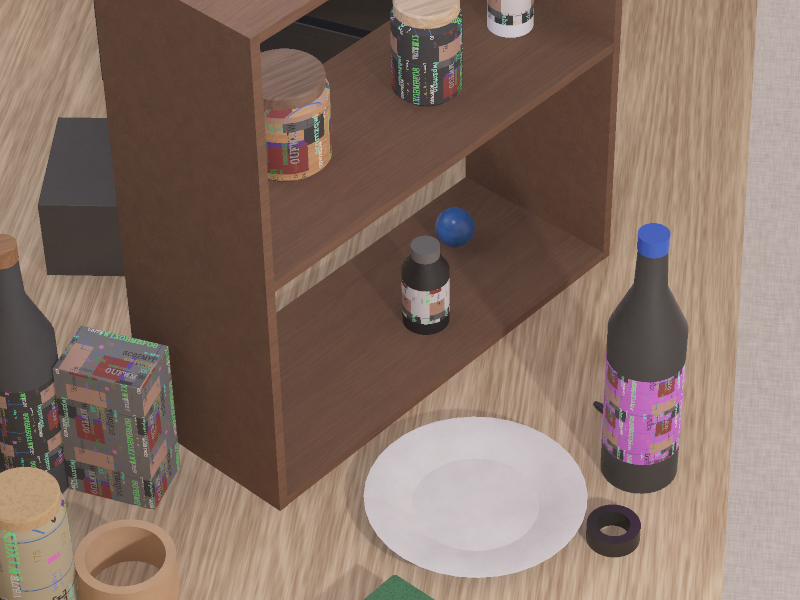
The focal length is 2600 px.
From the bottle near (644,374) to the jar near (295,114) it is 0.41 meters.
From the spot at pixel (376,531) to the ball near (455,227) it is 0.43 meters.
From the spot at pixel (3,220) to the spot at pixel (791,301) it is 1.40 meters.
